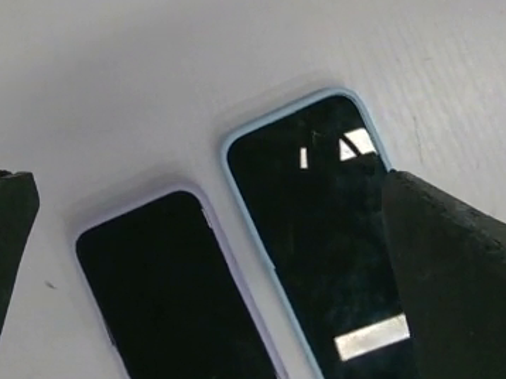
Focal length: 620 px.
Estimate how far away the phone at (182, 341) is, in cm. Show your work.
Actual size ≈ 6.9 cm
Edges: (126, 367), (250, 311)
Apparent size = √((250 - 126)² + (367 - 311)²) = 136 px
Depth = focal length × actual size / apparent size = 620 × 6.9 / 136 = 31.5 cm
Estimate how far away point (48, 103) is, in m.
0.317
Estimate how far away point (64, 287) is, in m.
0.315
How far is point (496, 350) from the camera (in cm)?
9.0
